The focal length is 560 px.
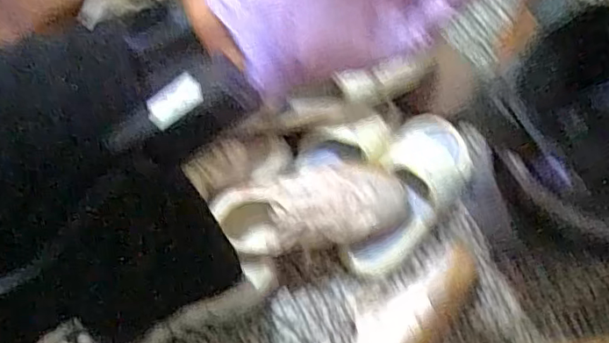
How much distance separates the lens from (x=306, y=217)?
0.674 m

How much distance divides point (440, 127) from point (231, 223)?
0.317 metres

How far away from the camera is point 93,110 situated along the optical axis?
0.338 m

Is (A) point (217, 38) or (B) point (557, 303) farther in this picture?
(B) point (557, 303)

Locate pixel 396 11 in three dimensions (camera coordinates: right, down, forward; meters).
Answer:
(0.050, -0.087, 0.313)

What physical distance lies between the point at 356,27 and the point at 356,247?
0.489 m

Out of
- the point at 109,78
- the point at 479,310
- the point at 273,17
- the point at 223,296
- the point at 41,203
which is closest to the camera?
the point at 273,17

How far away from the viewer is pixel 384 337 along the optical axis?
0.654 metres

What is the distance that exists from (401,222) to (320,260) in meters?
0.120

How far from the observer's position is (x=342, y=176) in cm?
70.9

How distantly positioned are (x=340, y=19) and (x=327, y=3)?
11 mm

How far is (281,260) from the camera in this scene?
737 millimetres

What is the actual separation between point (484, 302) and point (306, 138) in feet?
1.055

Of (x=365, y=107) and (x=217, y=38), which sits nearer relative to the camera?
(x=217, y=38)

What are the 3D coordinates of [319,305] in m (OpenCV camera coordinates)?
(0.021, 0.180, 0.742)

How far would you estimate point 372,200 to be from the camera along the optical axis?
701 mm

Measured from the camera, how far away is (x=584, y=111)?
43.2 cm

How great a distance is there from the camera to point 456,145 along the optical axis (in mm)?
785

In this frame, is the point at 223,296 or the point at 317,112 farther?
the point at 317,112

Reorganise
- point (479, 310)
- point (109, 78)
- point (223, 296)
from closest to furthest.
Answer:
point (109, 78), point (223, 296), point (479, 310)

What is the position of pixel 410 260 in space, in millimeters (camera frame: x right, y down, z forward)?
(142, 119, 746)

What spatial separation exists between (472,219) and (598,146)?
1.090 feet

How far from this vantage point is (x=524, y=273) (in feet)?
2.479
